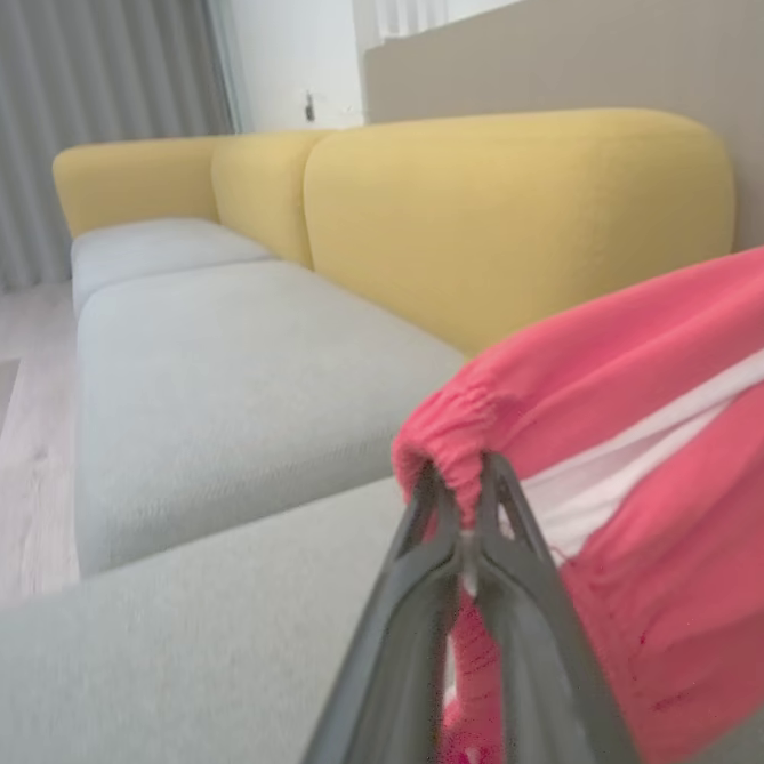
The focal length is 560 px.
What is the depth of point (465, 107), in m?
1.34
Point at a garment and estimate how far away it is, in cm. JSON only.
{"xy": [689, 410], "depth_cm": 14.8}
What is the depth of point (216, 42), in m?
3.02
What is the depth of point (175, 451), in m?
0.63
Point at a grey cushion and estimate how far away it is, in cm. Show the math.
Pixel: (258, 378)
Endpoints: (77, 438), (412, 326)
Apparent size = sqrt((412 - 77)^2 + (438 - 326)^2) = 353 px
Actual size ≈ 51.9 cm
Distance from the camera = focal length * actual size / apparent size = 560 * 51.9 / 353 = 82.3 cm
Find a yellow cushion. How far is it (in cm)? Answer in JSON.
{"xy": [487, 218], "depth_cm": 83.2}
